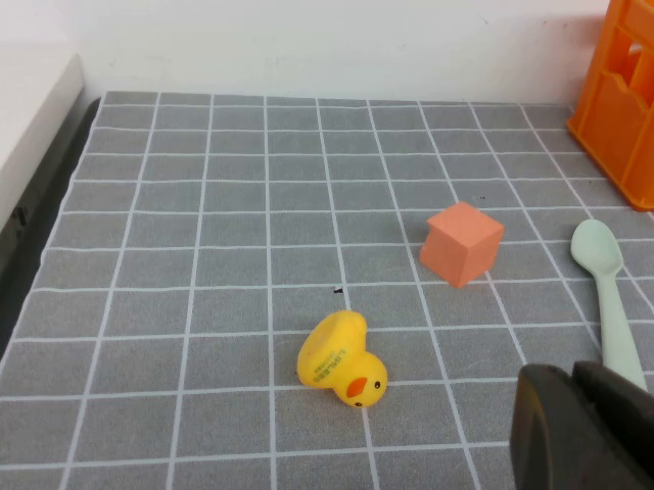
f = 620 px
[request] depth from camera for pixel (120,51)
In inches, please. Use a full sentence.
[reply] The distance between the lens and pixel (120,51) is 24 inches.
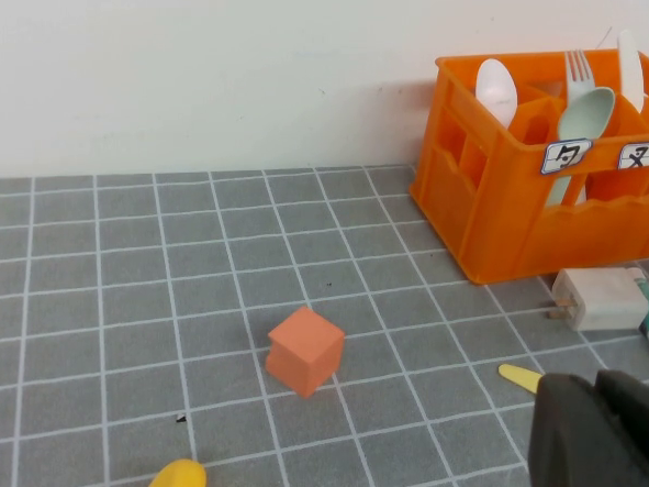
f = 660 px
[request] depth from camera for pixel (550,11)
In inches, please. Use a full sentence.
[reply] The distance between the lens and pixel (550,11) is 25 inches.
